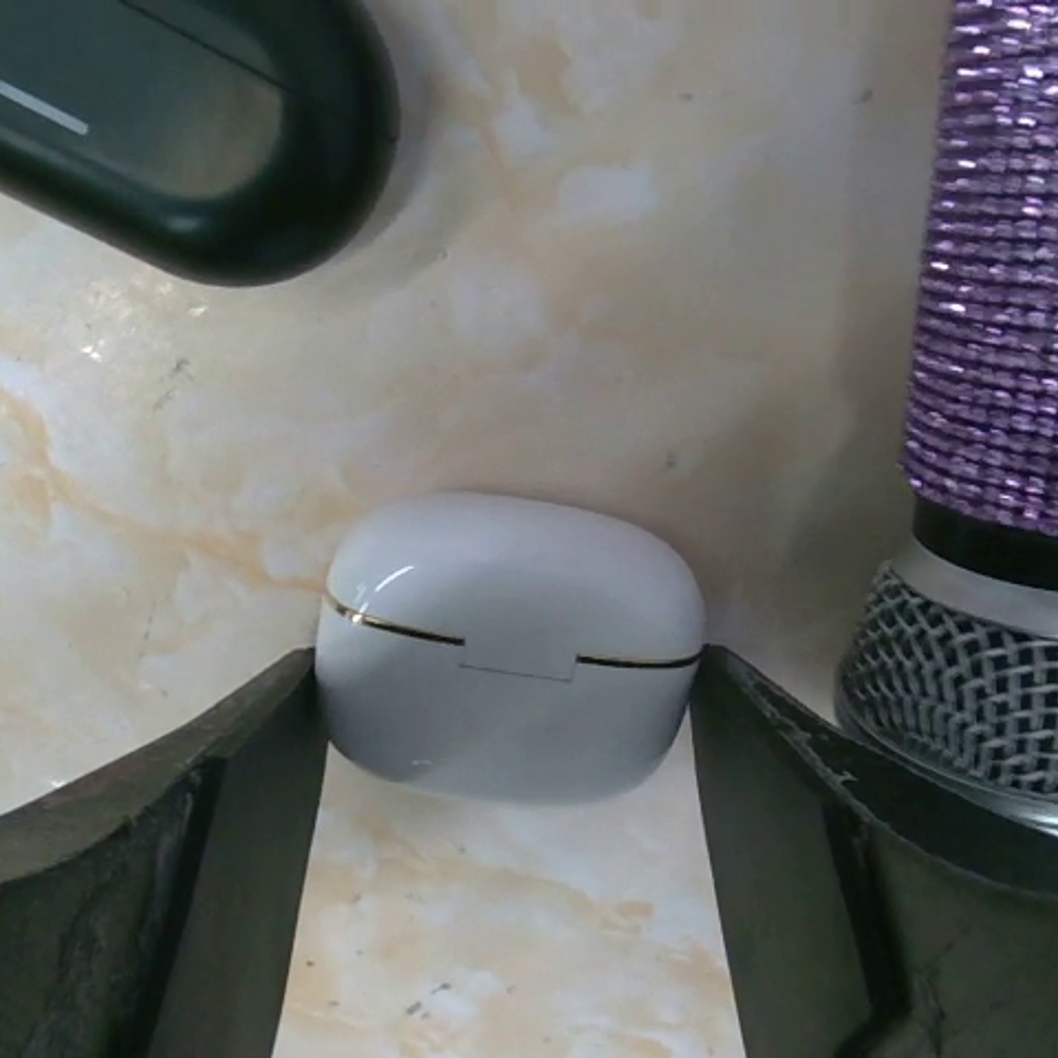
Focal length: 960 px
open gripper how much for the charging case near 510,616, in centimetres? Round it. around 5 centimetres
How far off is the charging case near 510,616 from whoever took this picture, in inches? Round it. around 5 inches
